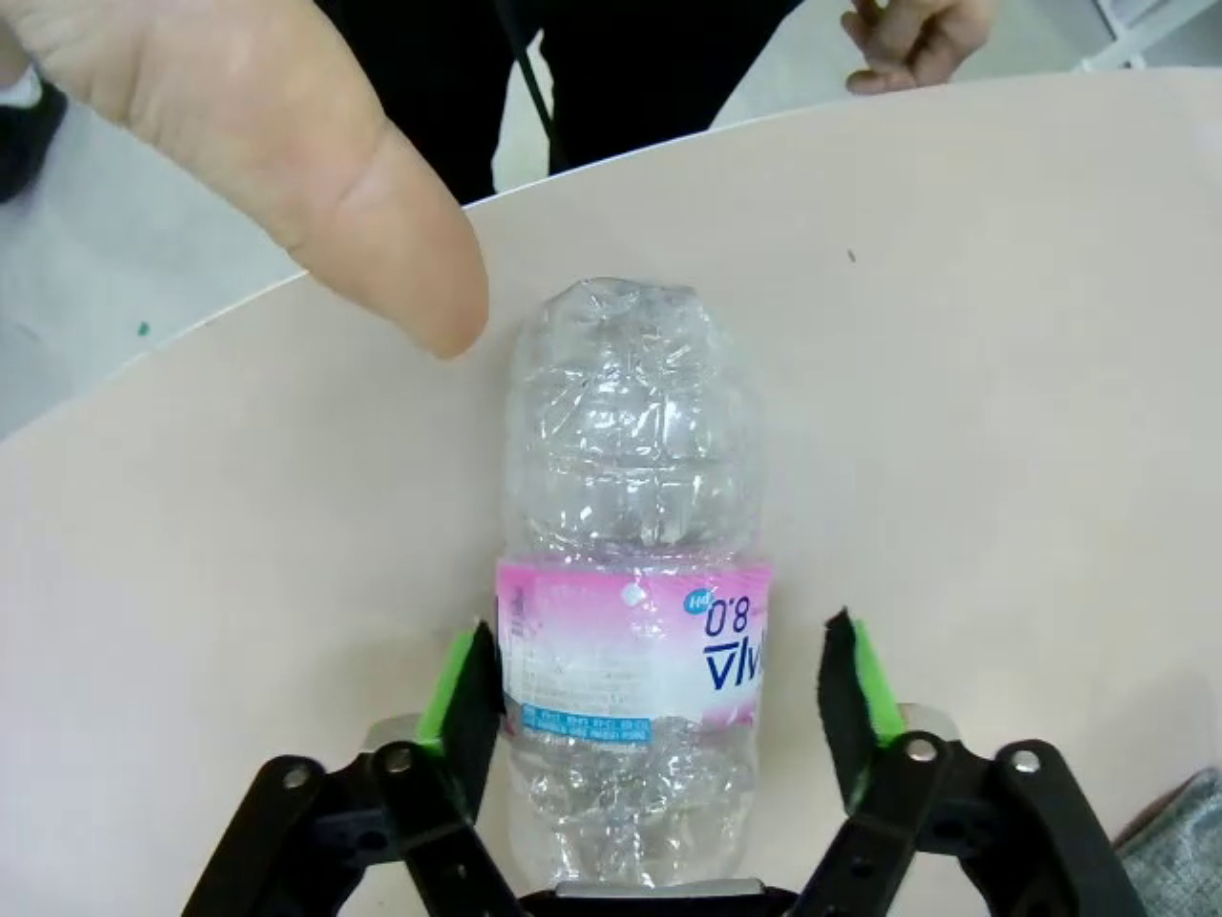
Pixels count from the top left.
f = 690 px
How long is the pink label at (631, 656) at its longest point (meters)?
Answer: Approx. 0.051 meters.
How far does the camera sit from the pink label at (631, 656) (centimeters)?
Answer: Approx. 12.1 centimeters.
